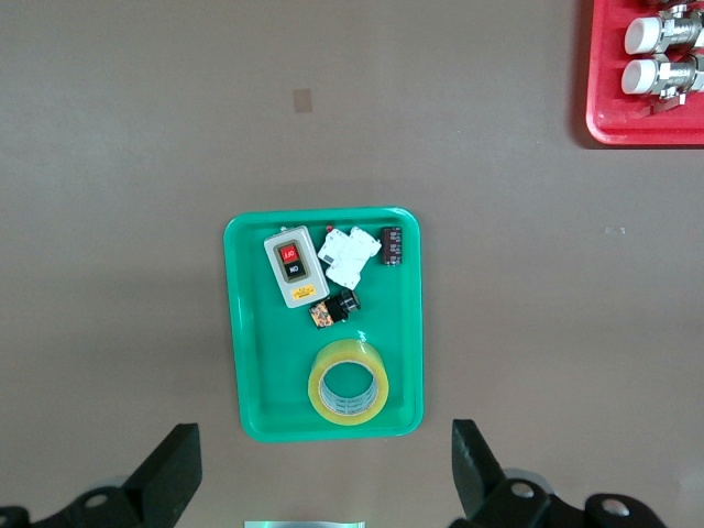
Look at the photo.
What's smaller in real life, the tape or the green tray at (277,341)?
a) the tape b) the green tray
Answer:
a
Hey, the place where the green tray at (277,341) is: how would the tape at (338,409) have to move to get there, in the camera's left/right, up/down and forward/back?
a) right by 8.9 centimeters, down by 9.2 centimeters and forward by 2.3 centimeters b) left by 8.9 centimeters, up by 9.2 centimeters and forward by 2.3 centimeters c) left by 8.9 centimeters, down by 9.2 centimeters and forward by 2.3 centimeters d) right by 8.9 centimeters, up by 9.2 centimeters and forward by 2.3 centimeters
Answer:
b
